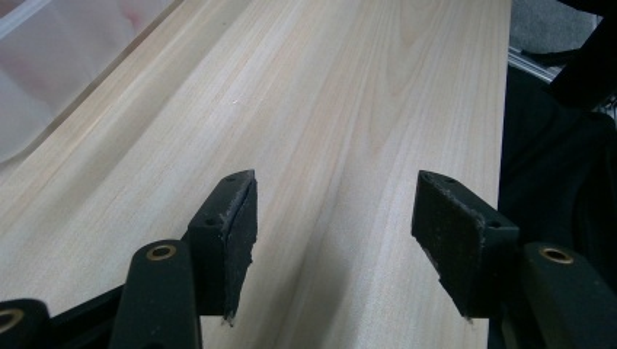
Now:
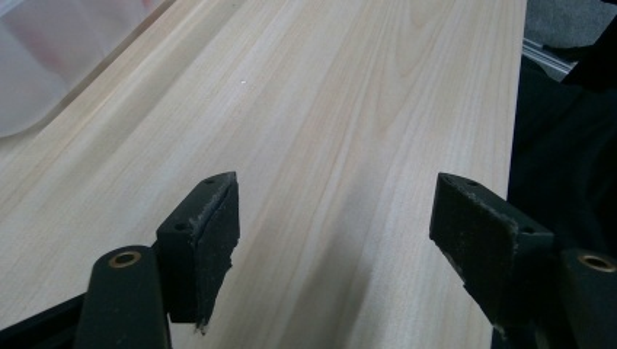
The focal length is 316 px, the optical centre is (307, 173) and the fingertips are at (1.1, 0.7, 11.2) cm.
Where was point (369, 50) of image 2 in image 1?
[361, 69]
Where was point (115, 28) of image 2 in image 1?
[104, 50]
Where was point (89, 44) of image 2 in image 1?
[76, 68]
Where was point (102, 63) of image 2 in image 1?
[89, 86]
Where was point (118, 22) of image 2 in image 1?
[107, 44]
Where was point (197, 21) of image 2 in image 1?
[187, 39]
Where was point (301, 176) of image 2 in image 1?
[302, 187]
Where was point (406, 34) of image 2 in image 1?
[397, 51]
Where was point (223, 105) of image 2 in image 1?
[216, 127]
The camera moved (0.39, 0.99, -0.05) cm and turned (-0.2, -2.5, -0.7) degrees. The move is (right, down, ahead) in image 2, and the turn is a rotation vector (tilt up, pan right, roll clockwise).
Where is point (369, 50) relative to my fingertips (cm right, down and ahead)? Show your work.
Same point in image 1: (361, 69)
Lens distortion: small
Corrected for the turn = (361, 69) rotated by (0.2, 2.5, 0.7) degrees = (377, 68)
Shift in y = 68 - 50 = 18 px
Pixels from centre = 68 - 173 = -105 px
Depth = (focal length · move down - pixels from centre · move ahead) / shift = (316 · 0.99 - (-105) · (-0.05)) / 18 = (312.84 - 5.25) / 18 = 307.59 / 18 = 17.1 cm
Right of the camera = (x - centre x) · depth / focal length = (369 - 307) · 17.1 / 316 = 3.4 cm
Down from the camera = (y - centre y) · depth / focal length = (50 - 173) · 17.1 / 316 = -6.7 cm
Offset = (right, down, depth) - fingertips = (3.4, -6.7, 17.1) - (1.1, 0.7, 11.2) = (2.3, -7.4, 5.9) cm
Between the fingers? no
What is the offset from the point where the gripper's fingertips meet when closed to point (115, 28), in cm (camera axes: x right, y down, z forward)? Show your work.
Same point in image 1: (104, 50)
Lens distortion: small
Corrected for the turn = (104, 50) rotated by (0.2, 2.5, 0.7) degrees = (124, 50)
Shift in y = 50 - 28 = 22 px
Pixels from centre = 50 - 173 = -123 px
Depth = (focal length · move down - pixels from centre · move ahead) / shift = (316 · 0.99 - (-123) · (-0.05)) / 22 = (312.84 - 6.15) / 22 = 306.69 / 22 = 13.9 cm
Right of the camera = (x - centre x) · depth / focal length = (115 - 307) · 13.9 / 316 = -8.4 cm
Down from the camera = (y - centre y) · depth / focal length = (28 - 173) · 13.9 / 316 = -6.4 cm
Offset = (right, down, depth) - fingertips = (-8.4, -6.4, 13.9) - (1.1, 0.7, 11.2) = (-9.5, -7.1, 2.7) cm
Between the fingers? no
